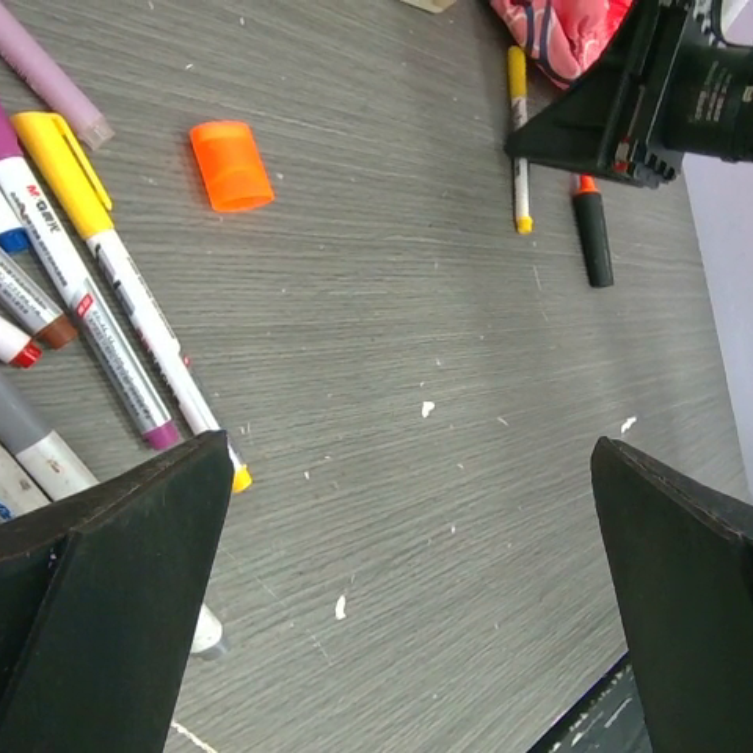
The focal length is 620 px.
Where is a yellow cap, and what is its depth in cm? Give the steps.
Position in the image: (44, 132)
Edge pixels: (48, 181), (85, 158)
Apparent size = √((85 − 48)² + (181 − 158)²) = 44 px
Actual size ≈ 1.4 cm
Distance = focal length × actual size ÷ apparent size = 620 × 1.4 ÷ 44 = 19.7 cm
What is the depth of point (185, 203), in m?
0.234
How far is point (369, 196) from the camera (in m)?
0.310
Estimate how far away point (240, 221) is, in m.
0.251
